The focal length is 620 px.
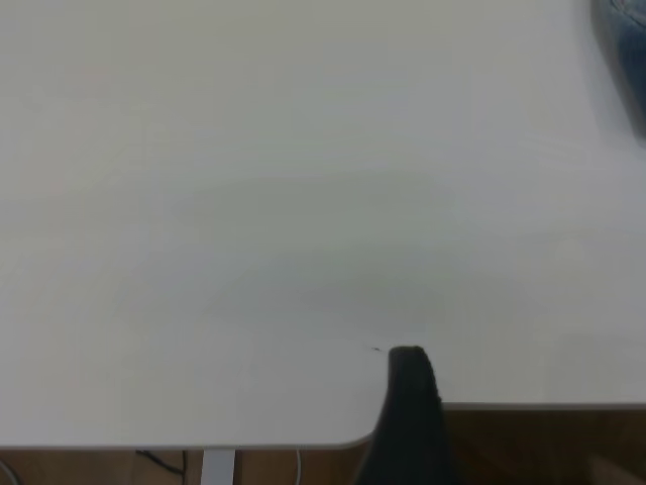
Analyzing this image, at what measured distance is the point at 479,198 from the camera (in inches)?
18.77

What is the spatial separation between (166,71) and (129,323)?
244 millimetres

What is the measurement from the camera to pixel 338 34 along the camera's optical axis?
57.6 cm

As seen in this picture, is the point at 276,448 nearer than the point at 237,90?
Yes

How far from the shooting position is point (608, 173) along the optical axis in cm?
48.3

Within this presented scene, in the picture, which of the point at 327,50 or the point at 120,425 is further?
the point at 327,50

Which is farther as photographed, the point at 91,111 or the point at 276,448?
the point at 91,111

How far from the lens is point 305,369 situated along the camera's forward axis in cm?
41.1

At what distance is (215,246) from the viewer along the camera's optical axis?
1.525 ft

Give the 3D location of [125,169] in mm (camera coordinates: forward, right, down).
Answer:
(505, -166, -66)

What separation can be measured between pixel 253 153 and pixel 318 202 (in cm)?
7.4

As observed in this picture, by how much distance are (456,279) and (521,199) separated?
0.09 meters

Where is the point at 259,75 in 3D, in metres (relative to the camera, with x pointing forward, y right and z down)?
(0.552, -0.062, -0.155)

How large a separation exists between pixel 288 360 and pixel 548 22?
1.325 ft

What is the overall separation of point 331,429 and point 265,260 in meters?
0.13

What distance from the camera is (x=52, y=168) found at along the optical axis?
0.51 metres

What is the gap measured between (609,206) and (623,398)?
0.15 m

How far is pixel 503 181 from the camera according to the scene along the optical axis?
0.48m

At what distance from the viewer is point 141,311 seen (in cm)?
44.0

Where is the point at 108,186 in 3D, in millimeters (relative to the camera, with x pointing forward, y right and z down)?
(498, -177, -51)

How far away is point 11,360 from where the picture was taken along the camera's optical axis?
42.6 cm
